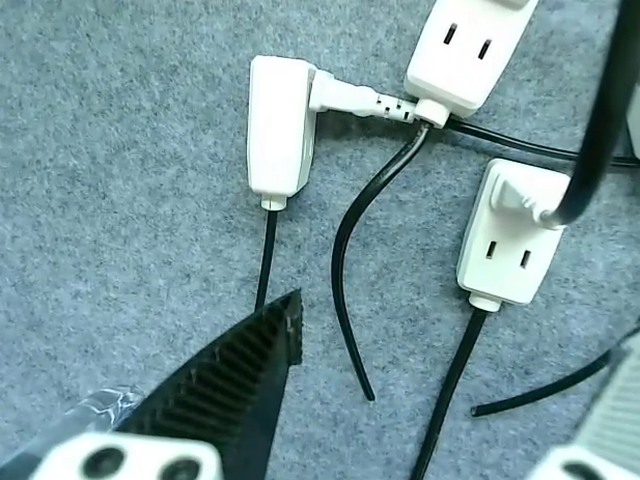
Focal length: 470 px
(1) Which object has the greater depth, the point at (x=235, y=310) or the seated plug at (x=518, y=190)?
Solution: the point at (x=235, y=310)
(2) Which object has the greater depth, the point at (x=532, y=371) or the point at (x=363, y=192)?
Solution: the point at (x=532, y=371)
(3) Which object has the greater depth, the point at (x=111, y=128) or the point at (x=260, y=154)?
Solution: the point at (x=111, y=128)
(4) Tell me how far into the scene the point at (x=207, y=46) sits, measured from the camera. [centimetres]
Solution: ~18.9 centimeters
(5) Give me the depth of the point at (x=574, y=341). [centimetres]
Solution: ~18.3 centimeters
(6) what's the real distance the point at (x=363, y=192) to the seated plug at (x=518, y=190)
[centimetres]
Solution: ~4.9 centimeters
